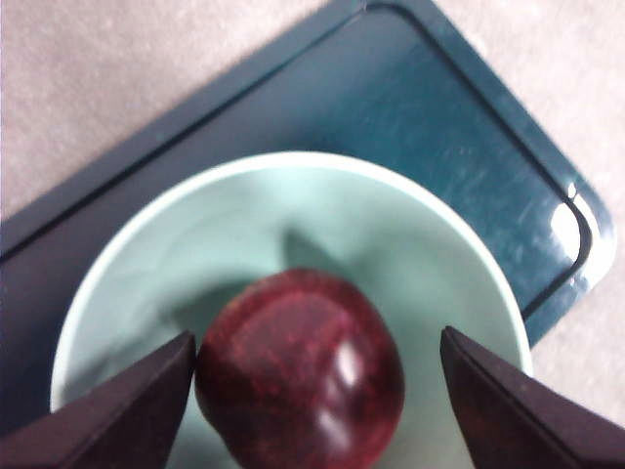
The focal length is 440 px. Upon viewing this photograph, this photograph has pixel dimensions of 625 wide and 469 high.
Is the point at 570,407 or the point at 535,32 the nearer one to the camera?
the point at 570,407

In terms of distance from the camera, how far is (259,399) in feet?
0.359

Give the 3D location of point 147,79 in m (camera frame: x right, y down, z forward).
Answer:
(-0.069, -0.062, 0.179)

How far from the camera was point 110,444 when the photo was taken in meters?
0.082

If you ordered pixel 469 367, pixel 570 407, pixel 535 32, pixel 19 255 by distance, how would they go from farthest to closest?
1. pixel 535 32
2. pixel 19 255
3. pixel 469 367
4. pixel 570 407

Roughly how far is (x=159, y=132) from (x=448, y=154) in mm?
118

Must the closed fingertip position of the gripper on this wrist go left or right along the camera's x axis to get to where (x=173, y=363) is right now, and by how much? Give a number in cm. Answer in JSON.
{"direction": "left", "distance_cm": 3.6}

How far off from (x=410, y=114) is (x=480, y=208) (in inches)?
1.96

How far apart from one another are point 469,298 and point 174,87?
0.453ft

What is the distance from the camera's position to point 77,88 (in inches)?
6.88

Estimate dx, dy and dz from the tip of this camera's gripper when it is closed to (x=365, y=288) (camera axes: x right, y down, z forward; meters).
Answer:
(0.016, -0.009, 0.045)

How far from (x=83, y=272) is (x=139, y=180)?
0.128 feet

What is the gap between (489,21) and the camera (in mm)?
207

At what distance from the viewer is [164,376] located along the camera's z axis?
10.1 centimetres

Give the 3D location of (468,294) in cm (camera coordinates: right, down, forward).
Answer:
(4.4, 1.8, 13.1)

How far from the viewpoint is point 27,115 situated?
0.558 feet

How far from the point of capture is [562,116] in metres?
0.204

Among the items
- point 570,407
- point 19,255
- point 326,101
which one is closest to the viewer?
point 570,407

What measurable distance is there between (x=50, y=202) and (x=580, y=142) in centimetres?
22.2

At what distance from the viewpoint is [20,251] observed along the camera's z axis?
0.159 metres

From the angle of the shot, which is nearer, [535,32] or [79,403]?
[79,403]

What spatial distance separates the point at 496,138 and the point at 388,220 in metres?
0.088

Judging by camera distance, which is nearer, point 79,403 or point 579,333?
point 79,403

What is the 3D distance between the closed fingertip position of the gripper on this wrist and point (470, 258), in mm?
48

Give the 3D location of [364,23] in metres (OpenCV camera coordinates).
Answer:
(0.020, -0.092, 0.194)

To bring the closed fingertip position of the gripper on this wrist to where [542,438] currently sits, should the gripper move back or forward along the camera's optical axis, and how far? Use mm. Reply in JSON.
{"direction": "back", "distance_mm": 48}

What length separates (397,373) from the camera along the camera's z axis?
0.123 meters
